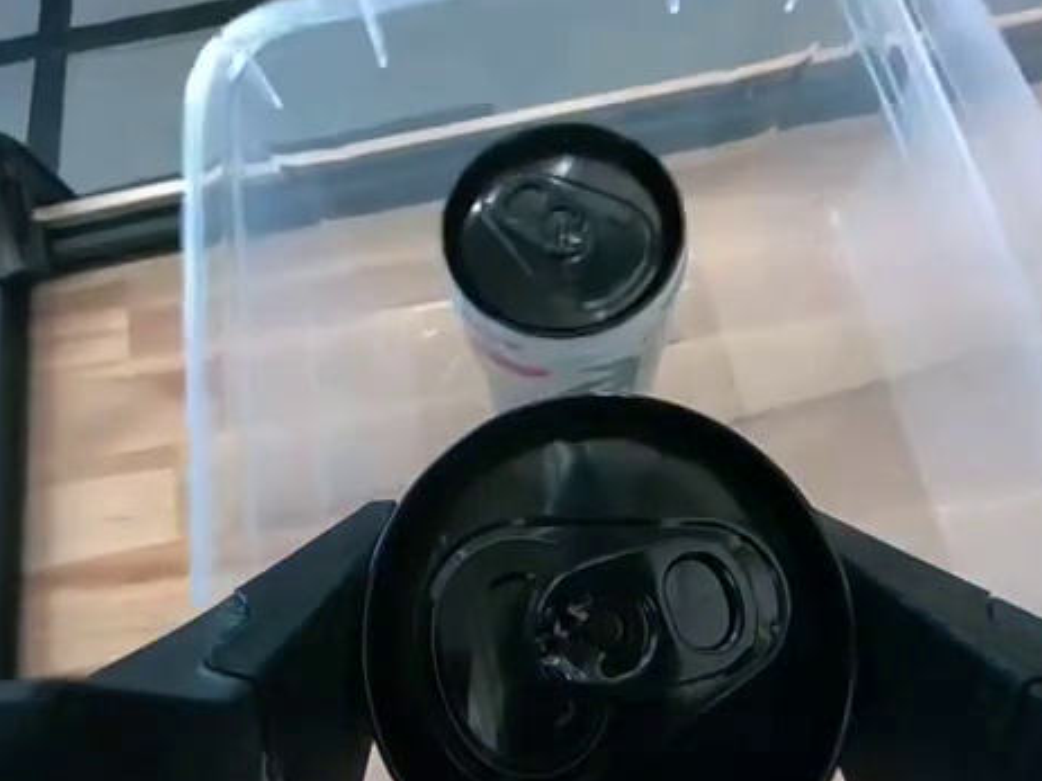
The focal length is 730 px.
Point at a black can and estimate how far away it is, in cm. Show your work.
Location: (611, 613)
Endpoints: (367, 599), (847, 599)
Apparent size = 847 − 367 = 480 px
True size ≈ 5.6 cm
Distance = focal length × true size / apparent size = 730 × 5.6 / 480 = 8.5 cm
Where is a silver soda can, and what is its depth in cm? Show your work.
Location: (566, 253)
Endpoints: (452, 276), (681, 246)
Apparent size = √((681 − 452)² + (276 − 246)²) = 231 px
True size ≈ 5.1 cm
Distance = focal length × true size / apparent size = 730 × 5.1 / 231 = 16.1 cm
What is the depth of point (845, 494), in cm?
29.9
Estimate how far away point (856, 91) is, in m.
0.36
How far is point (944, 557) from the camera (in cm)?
28.9
